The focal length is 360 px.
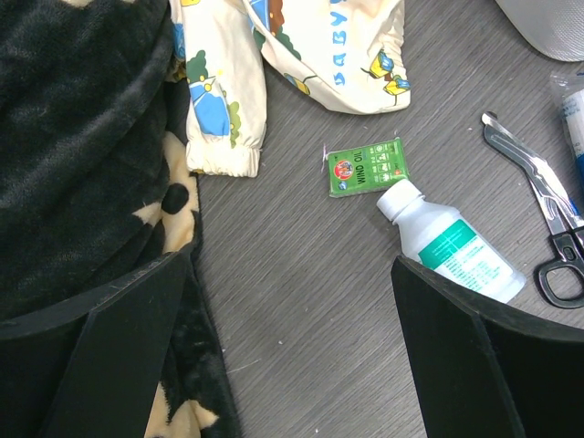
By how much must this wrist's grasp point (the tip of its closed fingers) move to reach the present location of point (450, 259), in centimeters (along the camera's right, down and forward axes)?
(10.0, 0.7, 7.1)

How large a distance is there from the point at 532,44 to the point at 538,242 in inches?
5.50

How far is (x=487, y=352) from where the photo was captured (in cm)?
7.8

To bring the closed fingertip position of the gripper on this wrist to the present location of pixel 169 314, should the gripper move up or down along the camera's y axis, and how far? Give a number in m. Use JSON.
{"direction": "down", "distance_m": 0.018}

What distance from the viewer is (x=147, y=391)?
0.368 ft

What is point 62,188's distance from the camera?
21.1cm

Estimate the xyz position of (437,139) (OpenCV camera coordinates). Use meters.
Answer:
(0.111, -0.062, 0.273)

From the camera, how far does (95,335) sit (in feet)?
0.269

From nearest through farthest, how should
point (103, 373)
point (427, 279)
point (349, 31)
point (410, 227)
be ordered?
point (103, 373) → point (427, 279) → point (410, 227) → point (349, 31)

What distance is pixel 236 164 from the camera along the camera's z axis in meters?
0.300

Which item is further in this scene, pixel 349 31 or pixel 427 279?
pixel 349 31

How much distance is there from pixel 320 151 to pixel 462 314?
0.233m

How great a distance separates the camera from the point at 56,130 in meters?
0.211

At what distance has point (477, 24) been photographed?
0.271m

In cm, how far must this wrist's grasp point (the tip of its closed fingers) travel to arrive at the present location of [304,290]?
15.5

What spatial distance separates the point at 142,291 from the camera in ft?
0.356

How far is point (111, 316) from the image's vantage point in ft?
0.293

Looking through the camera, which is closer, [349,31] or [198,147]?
[349,31]

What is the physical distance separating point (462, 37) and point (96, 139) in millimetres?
276

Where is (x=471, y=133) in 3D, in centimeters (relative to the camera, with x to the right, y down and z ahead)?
(13.3, -6.5, 26.4)

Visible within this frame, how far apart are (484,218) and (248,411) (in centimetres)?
24.6

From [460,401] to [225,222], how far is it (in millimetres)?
267

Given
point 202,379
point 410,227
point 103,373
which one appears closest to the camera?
point 103,373

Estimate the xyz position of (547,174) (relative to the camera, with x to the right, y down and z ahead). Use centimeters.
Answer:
(17.4, -3.1, 24.2)

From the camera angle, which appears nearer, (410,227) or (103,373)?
(103,373)

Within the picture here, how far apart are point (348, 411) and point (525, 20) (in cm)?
30.9

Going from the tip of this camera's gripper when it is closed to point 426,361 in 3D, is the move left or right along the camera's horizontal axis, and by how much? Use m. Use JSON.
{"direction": "right", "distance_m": 0.044}
